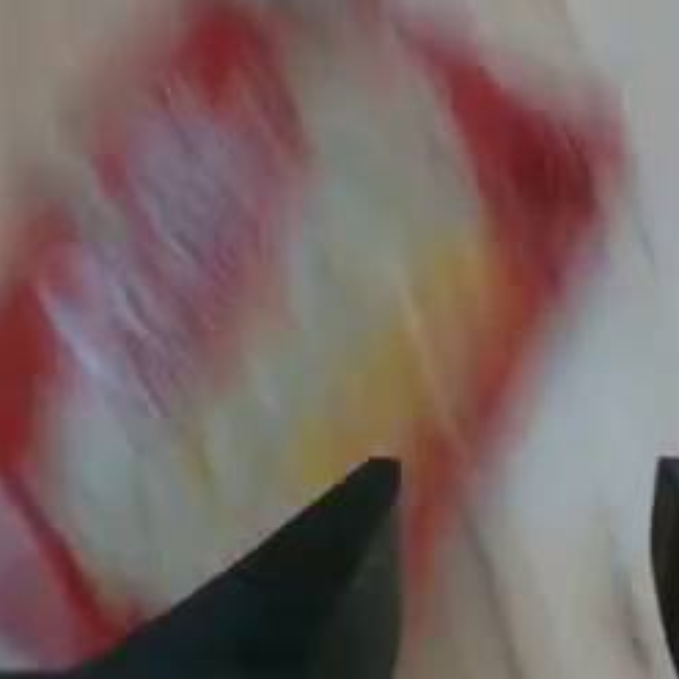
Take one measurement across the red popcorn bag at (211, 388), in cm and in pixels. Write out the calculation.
True span ≈ 15.8 cm
Opposite edges: (25, 656), (460, 32)
Span in pixels = sqrt((460 - 25)^2 + (656 - 32)^2) = 761 px
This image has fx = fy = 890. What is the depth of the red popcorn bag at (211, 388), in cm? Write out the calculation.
Depth = focal length * true span / span in pixels = 890 * 15.8 / 761 = 18.5 cm
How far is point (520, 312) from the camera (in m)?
0.188
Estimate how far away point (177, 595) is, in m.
0.170
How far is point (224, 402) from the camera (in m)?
0.181
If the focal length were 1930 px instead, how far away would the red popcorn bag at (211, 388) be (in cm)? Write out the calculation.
Depth = focal length * true span / span in pixels = 1930 * 15.8 / 761 = 40.1 cm
